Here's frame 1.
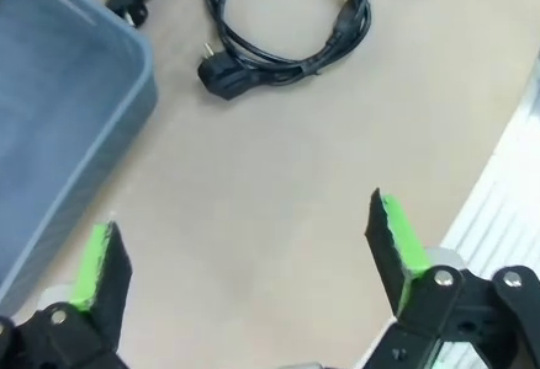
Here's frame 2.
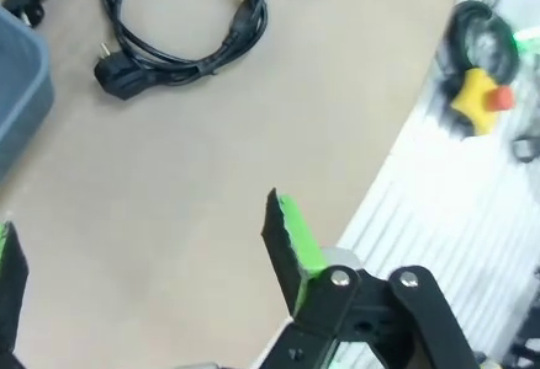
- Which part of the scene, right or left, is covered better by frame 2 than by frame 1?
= right
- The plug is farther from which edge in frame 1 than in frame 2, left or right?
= left
